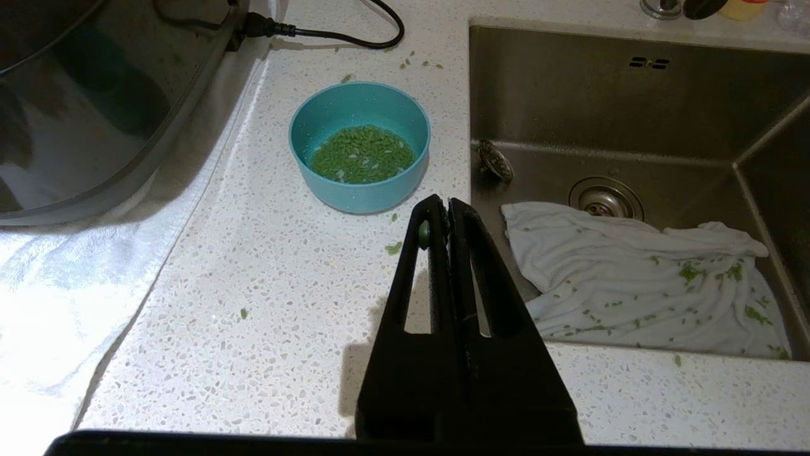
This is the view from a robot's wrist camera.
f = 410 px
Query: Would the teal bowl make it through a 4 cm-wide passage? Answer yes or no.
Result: No.
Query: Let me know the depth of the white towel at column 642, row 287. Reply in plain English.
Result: Close to 49.0 cm.
